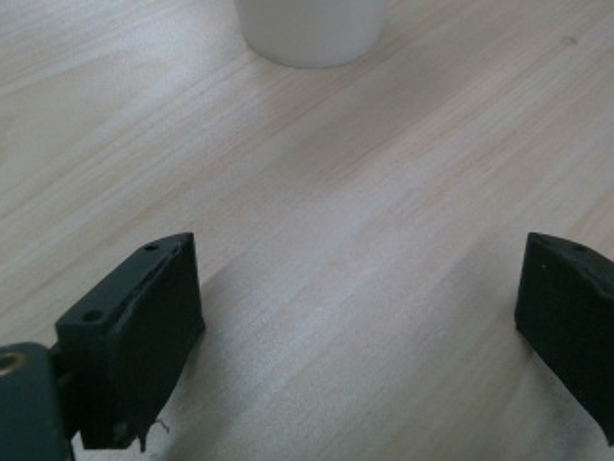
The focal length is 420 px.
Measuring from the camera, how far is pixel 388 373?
0.325 ft

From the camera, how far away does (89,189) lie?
132 mm

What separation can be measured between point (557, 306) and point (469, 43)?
12.1 cm

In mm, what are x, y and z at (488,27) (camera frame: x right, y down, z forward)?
(72, -81, 163)

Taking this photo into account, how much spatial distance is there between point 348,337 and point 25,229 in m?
0.100

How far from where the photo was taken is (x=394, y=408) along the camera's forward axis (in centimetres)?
9.5

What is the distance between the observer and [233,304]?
110 millimetres

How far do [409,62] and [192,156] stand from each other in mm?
87

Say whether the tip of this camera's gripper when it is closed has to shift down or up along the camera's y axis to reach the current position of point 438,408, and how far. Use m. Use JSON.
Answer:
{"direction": "down", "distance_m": 0.033}

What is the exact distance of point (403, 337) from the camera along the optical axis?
10.3cm

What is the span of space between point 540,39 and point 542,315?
0.128 meters

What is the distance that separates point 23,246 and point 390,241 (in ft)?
0.347

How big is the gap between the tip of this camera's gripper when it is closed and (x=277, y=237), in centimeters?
2.3

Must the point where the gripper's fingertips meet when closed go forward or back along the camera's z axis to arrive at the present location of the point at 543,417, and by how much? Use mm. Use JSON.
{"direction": "back", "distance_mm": 21}

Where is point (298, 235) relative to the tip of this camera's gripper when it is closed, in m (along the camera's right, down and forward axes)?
(-0.015, -0.006, 0.007)

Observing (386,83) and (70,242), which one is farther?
(386,83)

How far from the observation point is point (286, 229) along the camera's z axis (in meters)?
0.121

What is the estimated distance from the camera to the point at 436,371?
9.9 centimetres

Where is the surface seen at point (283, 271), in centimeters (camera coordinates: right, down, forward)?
(-0.6, 1.1, 11.4)

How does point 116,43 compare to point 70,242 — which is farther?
point 116,43

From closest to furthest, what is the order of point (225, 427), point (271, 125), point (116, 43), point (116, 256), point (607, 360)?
point (607, 360), point (225, 427), point (116, 256), point (271, 125), point (116, 43)

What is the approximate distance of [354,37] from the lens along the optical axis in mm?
149

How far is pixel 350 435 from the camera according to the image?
0.304ft

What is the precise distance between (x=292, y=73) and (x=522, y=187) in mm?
89

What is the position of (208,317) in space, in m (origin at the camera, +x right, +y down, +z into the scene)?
(-0.026, 0.023, 0.109)

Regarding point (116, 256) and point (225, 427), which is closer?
point (225, 427)

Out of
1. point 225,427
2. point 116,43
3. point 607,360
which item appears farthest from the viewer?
point 116,43
